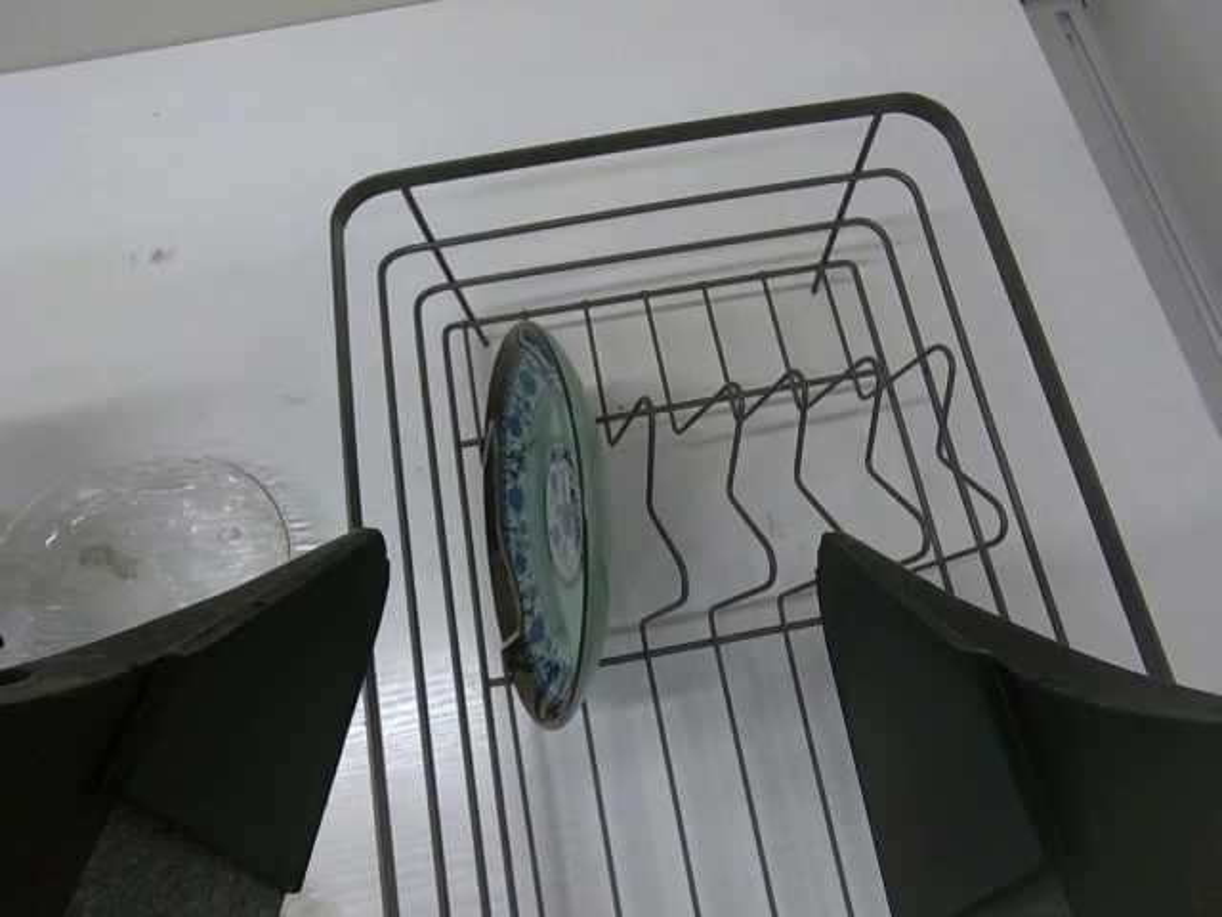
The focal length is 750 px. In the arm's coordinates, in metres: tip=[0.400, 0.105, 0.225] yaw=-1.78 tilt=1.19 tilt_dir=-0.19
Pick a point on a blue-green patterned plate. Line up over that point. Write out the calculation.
Blue-green patterned plate: pixel (550, 516)
Where the gripper would land: (637, 634)
Error right in the image ≈ -0.032 m
Error up in the image ≈ 0.041 m
Image right, in the arm's axes = (cos(yaw), sin(yaw)) = (cos(-1.78), sin(-1.78)) = (-0.208, -0.978)
Image up, in the arm's axes = (-sin(yaw), cos(yaw)) = (0.978, -0.208)
Move = error right · image right + error up · image up = -0.032 · (-0.208, -0.978) + 0.041 · (0.978, -0.208) = (0.047, 0.023) m
Target = tip + move = (0.400, 0.105) + (0.047, 0.023) = (0.447, 0.128) m
Distance to move = √(0.047² + 0.023²) = 0.052 m
Lined up before the move (within 0.02 m)? 0.052 ≥ 0.02, so no
